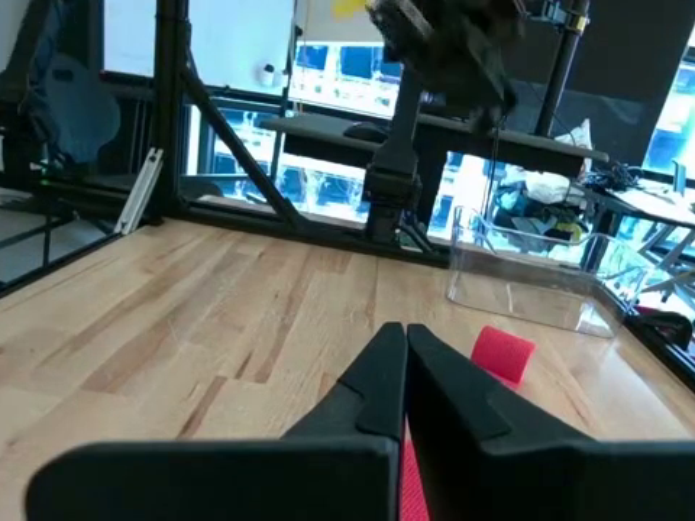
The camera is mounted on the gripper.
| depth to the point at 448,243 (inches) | 32.7 |
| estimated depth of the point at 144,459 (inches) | 1.4 |
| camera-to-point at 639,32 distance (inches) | 123.7 |
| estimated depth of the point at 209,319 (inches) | 19.1 |
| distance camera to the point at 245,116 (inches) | 134.0 |
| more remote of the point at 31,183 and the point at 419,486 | point at 31,183 |
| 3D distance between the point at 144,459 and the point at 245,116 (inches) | 141.9 |
